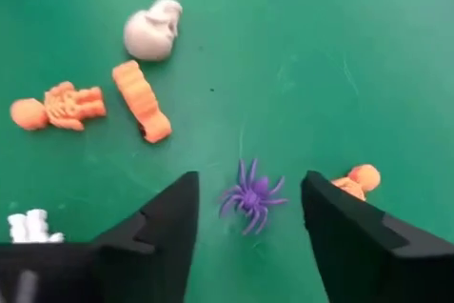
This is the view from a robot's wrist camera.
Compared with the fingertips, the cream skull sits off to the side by 4 cm to the left.
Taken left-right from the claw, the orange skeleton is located 8 cm to the left.
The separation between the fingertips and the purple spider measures 3 cm.
